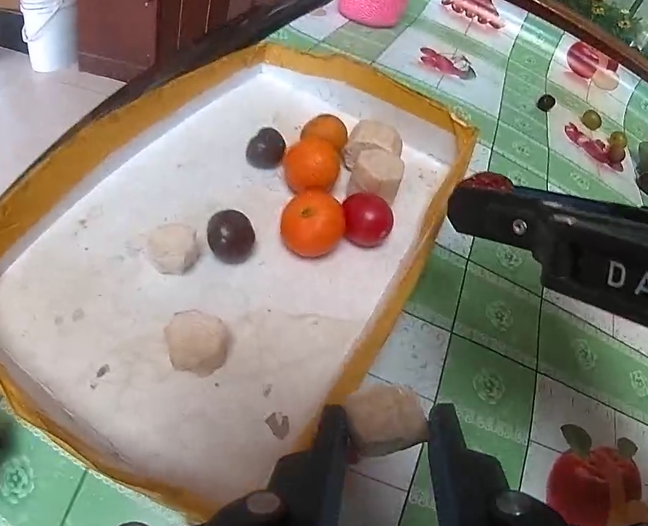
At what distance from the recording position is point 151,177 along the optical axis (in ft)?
0.835

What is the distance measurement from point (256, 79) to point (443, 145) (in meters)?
0.157

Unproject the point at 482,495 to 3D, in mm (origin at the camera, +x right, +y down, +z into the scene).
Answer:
(30, 46, 75)

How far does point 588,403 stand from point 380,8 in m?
0.441

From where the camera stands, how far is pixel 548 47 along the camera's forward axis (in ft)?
1.710

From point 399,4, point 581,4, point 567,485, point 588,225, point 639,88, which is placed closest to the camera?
point 588,225

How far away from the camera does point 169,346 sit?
183 millimetres

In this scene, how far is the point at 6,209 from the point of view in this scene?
181 mm

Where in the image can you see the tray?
[441,180]

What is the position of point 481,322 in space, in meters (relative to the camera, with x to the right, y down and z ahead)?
(0.091, 0.034, 0.244)

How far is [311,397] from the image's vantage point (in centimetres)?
19.4

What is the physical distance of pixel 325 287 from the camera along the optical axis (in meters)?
0.234

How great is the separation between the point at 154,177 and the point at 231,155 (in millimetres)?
53

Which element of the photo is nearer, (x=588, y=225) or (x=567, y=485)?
(x=588, y=225)

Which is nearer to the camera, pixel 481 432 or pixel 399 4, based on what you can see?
pixel 481 432

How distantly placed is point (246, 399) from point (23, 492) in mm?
115

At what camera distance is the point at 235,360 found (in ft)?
0.651

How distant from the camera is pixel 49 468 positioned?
15.1 cm
